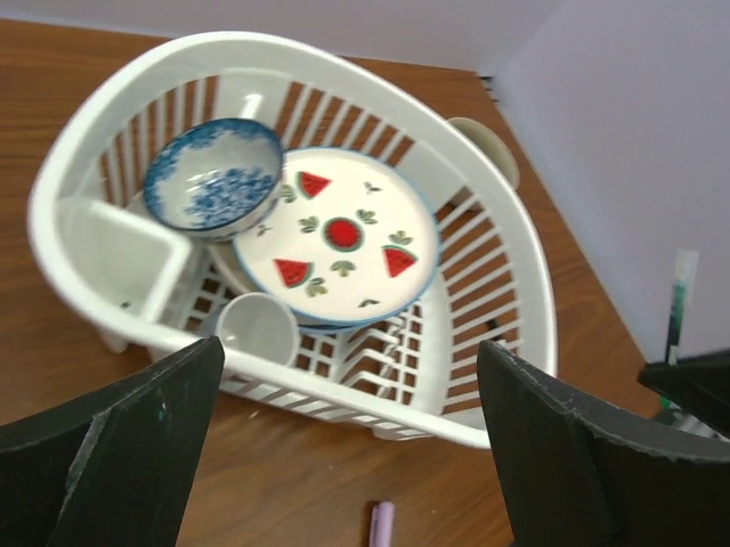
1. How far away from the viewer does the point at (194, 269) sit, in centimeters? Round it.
40
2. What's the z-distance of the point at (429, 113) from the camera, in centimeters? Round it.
46
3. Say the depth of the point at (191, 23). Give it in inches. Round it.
22
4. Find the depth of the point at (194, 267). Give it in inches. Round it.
16
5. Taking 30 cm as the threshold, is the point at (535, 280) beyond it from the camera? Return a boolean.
True
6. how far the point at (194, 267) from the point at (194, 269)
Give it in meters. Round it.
0.01
